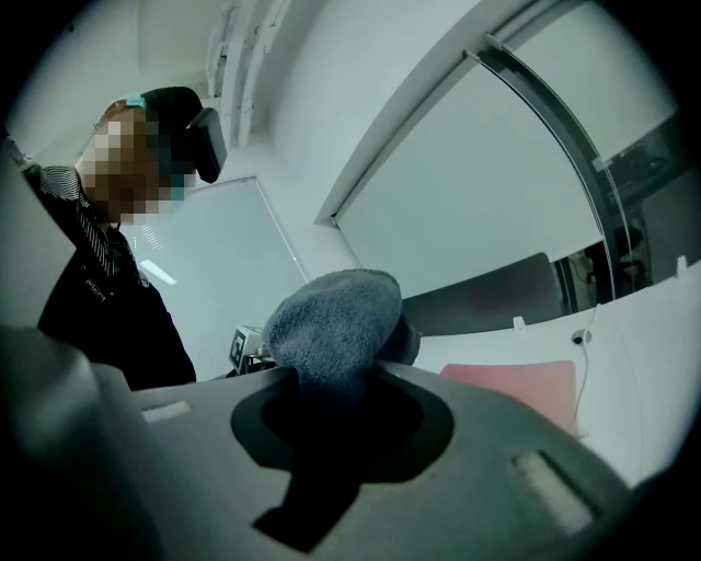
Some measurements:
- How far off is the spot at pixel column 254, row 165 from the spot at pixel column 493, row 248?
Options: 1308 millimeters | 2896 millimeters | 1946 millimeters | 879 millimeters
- 1946 millimeters
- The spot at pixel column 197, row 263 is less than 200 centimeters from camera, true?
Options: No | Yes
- Yes
